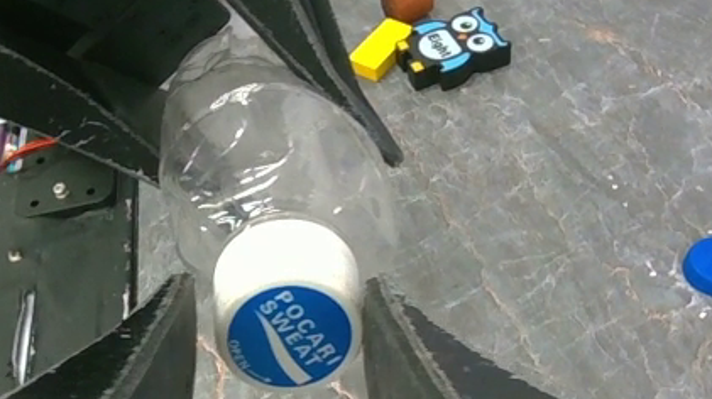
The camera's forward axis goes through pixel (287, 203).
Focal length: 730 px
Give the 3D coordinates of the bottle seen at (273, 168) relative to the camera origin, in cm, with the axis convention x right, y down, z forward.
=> (-0.3, -0.8, 16.9)
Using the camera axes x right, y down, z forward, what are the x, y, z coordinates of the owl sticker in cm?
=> (11.6, -10.6, 49.7)
